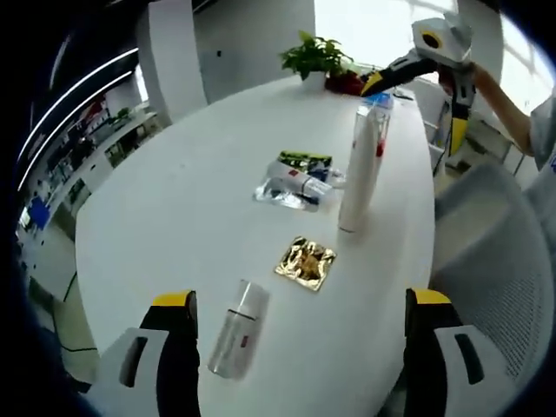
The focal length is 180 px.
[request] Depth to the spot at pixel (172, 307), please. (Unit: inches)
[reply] 2.8 inches.
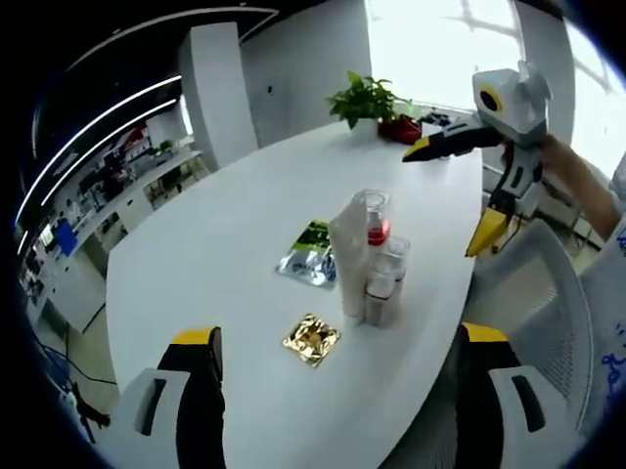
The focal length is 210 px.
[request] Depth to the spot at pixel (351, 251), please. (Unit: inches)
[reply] 7.1 inches.
